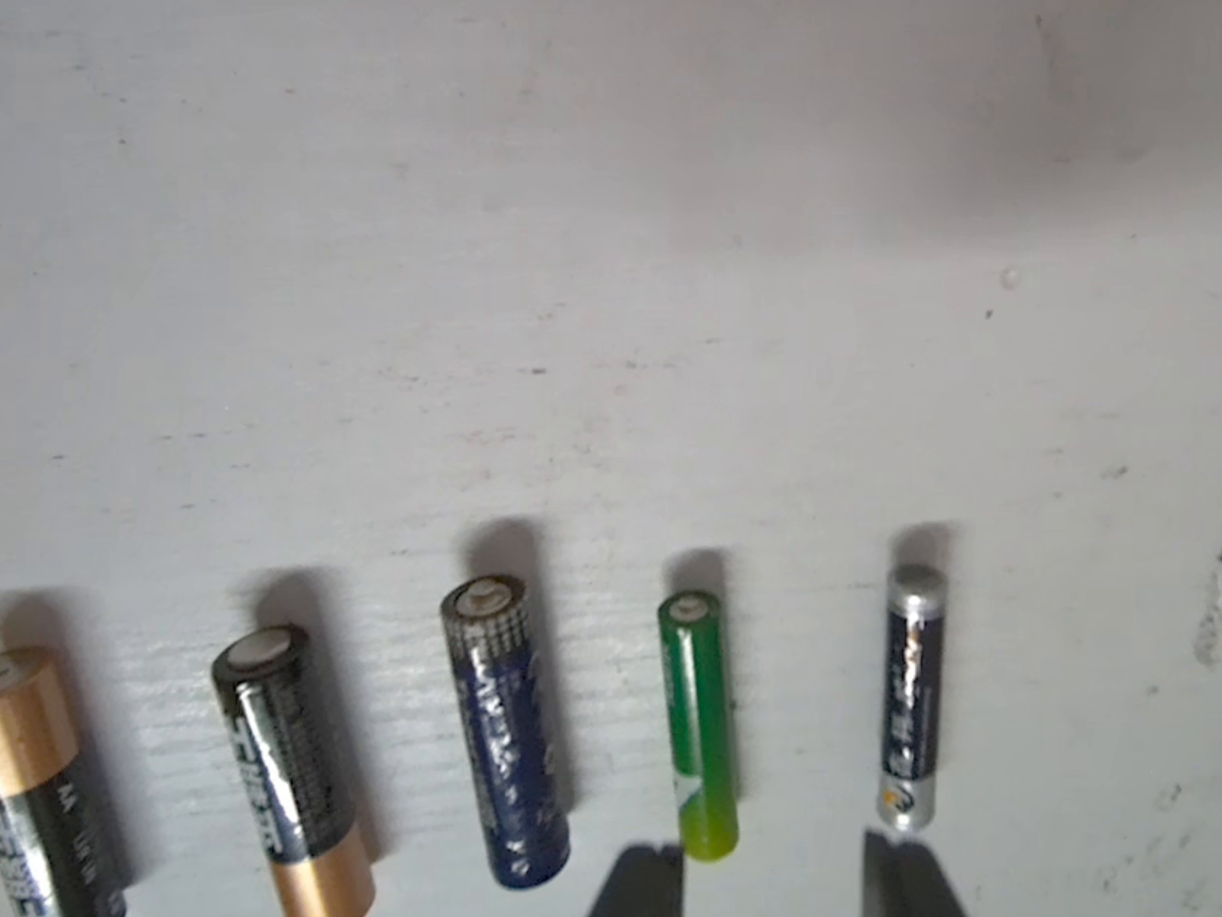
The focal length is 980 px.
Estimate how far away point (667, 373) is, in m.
0.149
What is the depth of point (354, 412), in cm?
14.8
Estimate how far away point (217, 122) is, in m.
0.136
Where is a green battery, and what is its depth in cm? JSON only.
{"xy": [700, 740], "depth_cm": 15.7}
